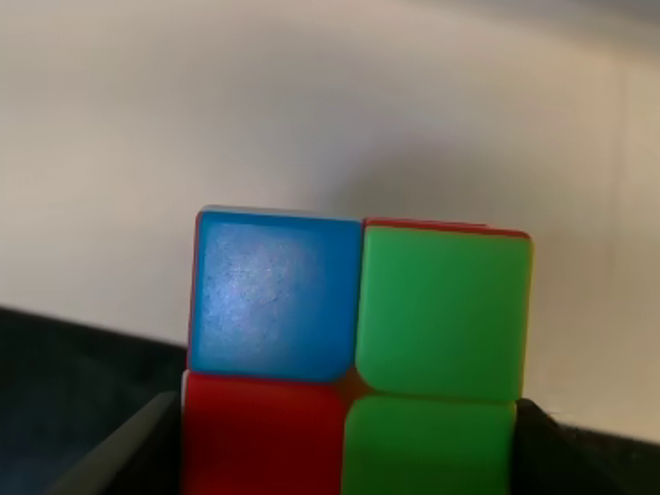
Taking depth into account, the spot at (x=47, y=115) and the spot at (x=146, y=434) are 14.8 cm apart.
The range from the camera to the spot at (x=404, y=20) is 22.3 cm.
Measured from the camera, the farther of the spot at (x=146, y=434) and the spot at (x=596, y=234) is the spot at (x=596, y=234).
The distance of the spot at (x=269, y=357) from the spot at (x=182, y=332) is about 10.5 cm.
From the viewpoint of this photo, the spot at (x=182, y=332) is 18.3 cm away.
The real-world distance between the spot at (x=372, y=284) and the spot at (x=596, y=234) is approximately 16.1 cm.
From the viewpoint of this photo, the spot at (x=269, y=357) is 8.6 cm away.
